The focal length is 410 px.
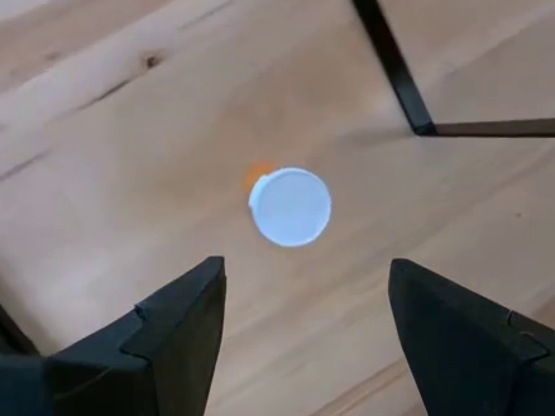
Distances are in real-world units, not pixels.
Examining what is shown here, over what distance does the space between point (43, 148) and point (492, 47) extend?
0.689 ft

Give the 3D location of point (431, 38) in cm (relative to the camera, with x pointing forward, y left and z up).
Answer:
(19.1, -7.2, 7.9)

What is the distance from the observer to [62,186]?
172 millimetres

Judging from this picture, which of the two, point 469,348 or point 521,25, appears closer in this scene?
point 469,348

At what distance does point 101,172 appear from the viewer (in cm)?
17.4

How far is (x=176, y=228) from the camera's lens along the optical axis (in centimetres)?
18.4

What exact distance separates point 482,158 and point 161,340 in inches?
7.59

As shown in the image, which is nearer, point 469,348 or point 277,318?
point 469,348

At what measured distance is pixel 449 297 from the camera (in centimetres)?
8.0

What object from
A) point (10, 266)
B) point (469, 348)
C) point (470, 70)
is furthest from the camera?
point (470, 70)

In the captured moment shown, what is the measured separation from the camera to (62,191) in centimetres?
17.3

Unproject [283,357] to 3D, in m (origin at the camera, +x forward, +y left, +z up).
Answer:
(0.205, -0.003, -0.075)

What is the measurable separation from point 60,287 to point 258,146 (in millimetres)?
108

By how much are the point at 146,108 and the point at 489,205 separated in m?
0.175

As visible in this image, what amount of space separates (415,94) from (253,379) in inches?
6.29

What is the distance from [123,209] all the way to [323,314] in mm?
107

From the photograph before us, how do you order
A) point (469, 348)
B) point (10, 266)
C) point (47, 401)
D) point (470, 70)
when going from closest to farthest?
point (47, 401), point (469, 348), point (10, 266), point (470, 70)

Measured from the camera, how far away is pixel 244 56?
0.177 m

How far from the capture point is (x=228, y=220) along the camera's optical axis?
0.188m

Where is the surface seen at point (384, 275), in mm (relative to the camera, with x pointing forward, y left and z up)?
(207, -54, -34)

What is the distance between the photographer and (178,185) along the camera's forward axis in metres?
0.181

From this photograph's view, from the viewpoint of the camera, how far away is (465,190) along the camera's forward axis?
207mm
